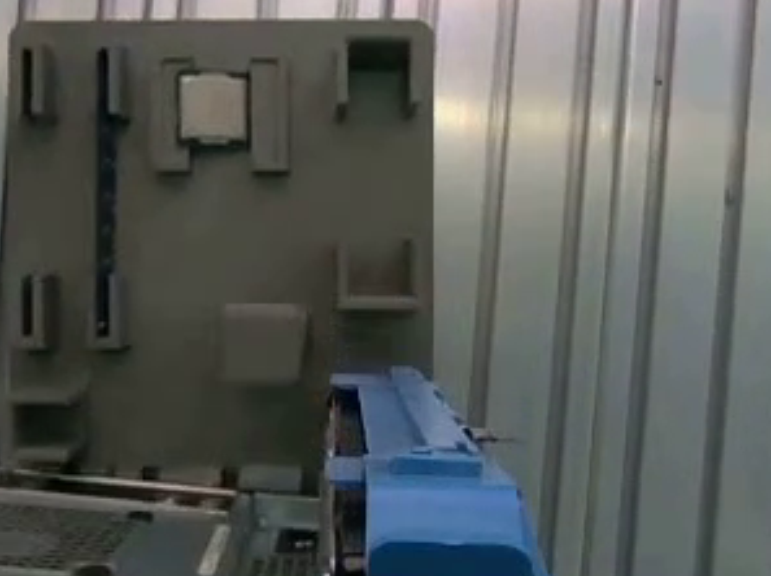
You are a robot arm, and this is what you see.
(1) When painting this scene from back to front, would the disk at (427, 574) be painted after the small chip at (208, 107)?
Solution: yes
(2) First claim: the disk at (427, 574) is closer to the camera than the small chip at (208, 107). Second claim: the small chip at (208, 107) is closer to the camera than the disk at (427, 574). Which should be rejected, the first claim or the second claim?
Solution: the second claim
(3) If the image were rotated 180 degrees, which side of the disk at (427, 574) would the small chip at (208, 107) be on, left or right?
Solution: right
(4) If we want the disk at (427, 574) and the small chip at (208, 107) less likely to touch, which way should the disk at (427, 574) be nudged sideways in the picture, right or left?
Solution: right
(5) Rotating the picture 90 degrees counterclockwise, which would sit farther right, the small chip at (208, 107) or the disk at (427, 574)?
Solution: the disk
